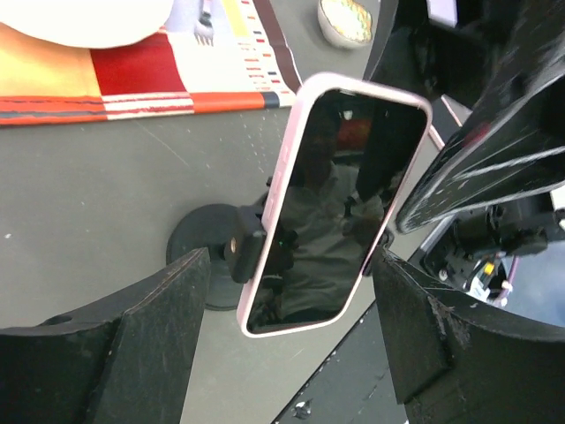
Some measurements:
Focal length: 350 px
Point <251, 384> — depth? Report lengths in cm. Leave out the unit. 33.8
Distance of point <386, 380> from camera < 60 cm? Yep
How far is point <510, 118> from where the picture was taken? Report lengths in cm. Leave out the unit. 14.0
